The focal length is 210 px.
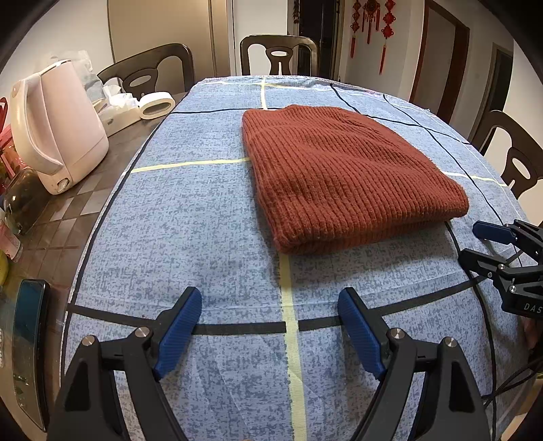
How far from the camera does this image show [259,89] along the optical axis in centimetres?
36.6

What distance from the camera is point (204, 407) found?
75 mm

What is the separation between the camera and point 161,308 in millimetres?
108

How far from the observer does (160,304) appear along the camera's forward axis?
0.360 ft

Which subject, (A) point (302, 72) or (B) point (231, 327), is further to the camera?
(A) point (302, 72)

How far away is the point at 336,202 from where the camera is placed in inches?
4.73

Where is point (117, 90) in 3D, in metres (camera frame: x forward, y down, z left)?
(0.315, -0.348, 0.367)

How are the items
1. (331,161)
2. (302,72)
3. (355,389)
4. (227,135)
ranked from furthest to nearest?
(302,72)
(227,135)
(331,161)
(355,389)

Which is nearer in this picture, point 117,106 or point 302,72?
point 117,106

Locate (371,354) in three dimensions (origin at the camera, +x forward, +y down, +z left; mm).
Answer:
(65, 48, -41)

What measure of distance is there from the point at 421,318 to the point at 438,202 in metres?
0.085

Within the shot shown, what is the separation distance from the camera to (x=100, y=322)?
0.096 metres

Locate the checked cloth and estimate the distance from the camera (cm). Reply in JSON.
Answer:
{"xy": [204, 221], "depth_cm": 15.0}

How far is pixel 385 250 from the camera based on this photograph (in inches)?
5.30

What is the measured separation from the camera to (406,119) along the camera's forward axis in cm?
31.9

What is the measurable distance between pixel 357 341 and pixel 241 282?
73mm

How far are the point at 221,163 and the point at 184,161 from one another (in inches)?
1.67

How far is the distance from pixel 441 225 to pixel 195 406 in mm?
238
